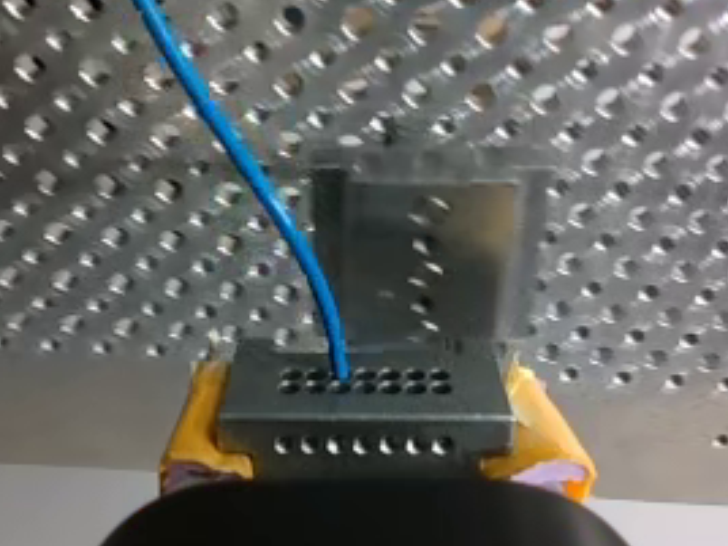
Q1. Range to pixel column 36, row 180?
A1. Around 0.277 meters

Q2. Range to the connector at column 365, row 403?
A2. Around 0.115 meters

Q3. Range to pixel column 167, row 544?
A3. Around 0.077 meters

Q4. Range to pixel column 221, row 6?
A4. Around 0.245 meters

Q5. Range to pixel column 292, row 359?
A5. Around 0.126 meters

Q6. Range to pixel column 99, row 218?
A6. Around 0.285 meters

